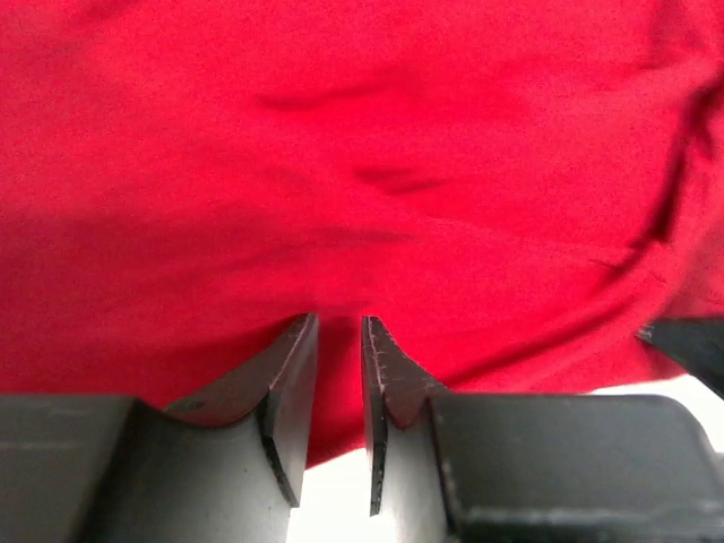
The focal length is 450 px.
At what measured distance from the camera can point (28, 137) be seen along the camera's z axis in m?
0.100

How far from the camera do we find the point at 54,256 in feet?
0.363

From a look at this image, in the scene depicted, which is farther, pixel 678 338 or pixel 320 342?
pixel 678 338

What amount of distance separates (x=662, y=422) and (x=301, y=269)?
12.4 centimetres

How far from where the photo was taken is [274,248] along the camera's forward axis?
142 millimetres

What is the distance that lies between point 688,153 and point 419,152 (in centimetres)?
20.2

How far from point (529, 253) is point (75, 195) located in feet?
0.603

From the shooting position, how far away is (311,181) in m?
0.141

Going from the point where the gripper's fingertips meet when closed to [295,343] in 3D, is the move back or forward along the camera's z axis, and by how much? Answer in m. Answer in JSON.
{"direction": "back", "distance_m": 0.023}

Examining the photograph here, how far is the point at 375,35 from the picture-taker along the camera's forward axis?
142 mm

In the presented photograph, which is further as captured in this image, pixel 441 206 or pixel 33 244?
pixel 441 206

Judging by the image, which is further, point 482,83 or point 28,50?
point 482,83

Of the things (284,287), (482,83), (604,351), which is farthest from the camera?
(604,351)

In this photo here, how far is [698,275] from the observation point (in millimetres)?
306

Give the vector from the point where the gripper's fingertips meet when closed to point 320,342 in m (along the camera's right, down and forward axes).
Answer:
(-0.006, 0.007, 0.010)

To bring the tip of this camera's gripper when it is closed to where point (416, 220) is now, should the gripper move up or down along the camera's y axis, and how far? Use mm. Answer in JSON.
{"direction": "up", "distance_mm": 38}

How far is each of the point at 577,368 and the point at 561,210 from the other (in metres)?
0.090

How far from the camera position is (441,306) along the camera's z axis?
0.187 metres

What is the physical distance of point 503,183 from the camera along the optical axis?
0.193 m

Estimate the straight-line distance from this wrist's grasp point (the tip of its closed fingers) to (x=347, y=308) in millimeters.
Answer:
15

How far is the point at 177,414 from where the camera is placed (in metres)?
0.070

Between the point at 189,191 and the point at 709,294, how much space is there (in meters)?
0.367

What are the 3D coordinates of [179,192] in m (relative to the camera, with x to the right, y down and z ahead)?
(-0.048, -0.023, 0.123)

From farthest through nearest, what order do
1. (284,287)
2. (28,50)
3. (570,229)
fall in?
(570,229) → (284,287) → (28,50)

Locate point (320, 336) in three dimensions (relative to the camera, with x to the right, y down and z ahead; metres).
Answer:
(-0.012, 0.022, 0.159)

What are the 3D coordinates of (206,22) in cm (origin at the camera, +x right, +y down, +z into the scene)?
(-3.8, -6.6, 11.4)
